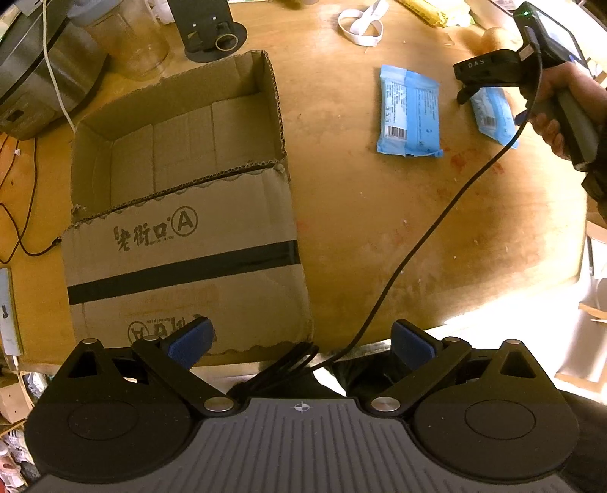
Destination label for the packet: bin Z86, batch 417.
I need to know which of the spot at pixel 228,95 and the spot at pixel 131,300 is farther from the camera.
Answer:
The spot at pixel 228,95 lies farther out.
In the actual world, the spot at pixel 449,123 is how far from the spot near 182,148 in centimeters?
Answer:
Just about 32.1 centimeters.
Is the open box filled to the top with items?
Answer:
No
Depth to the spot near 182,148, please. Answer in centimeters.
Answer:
I'd estimate 28.4 centimeters.
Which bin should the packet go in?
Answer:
The packet should go in bin Z86.
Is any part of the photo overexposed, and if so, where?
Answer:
Yes, at the lower right
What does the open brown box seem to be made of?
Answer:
It seems to be made of corrugated cardboard.
